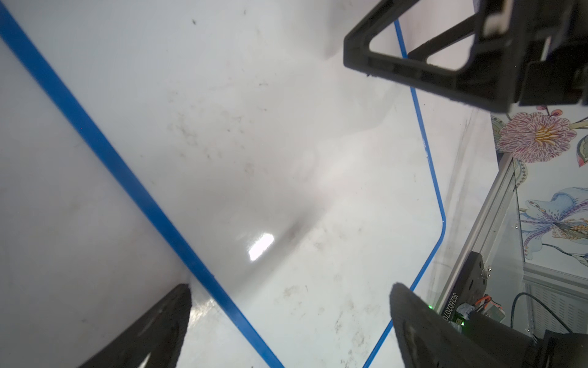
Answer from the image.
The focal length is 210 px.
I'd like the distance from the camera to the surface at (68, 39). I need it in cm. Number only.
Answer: 7.1
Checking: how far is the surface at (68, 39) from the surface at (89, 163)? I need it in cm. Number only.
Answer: 4.0
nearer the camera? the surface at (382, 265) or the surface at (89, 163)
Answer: surface at (89, 163)
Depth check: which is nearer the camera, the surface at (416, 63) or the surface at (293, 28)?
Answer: surface at (416, 63)
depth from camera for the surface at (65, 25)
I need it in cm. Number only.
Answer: 7.0
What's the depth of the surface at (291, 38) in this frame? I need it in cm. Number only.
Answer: 11.8
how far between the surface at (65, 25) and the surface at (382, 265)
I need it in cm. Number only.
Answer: 22.5
